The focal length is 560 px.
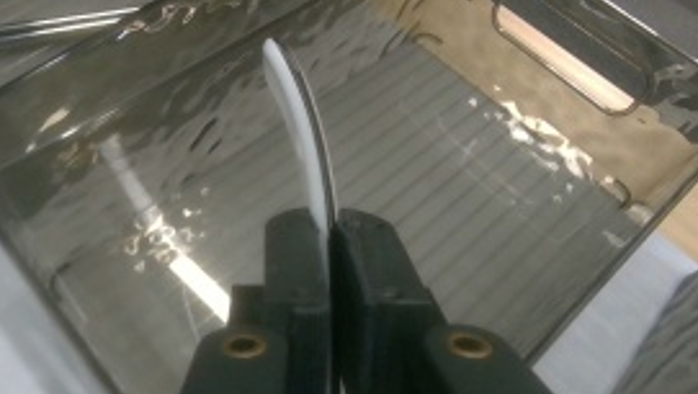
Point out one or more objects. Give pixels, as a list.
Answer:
- slim white plastic utensil [302,127]

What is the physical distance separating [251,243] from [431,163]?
0.103m

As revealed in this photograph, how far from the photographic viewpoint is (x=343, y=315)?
8.8 centimetres

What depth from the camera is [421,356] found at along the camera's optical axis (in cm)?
7.3

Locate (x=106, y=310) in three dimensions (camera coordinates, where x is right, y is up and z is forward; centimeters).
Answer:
(-10.2, -4.8, 22.3)

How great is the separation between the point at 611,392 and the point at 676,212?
11.1cm

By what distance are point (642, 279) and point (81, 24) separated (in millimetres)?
315

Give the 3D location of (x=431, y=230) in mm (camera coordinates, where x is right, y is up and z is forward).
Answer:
(38, -16, 273)

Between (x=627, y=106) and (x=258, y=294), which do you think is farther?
(x=627, y=106)

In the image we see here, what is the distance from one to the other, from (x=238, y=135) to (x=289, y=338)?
20.0 cm

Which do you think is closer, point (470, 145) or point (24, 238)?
point (24, 238)

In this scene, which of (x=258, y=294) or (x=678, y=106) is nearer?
(x=258, y=294)

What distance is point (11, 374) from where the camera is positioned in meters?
0.204

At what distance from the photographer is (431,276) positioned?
0.260m

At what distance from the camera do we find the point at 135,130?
7.99 inches

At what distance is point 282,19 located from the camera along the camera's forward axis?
22.5 centimetres

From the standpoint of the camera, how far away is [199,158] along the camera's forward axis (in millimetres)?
254

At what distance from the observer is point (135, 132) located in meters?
0.204
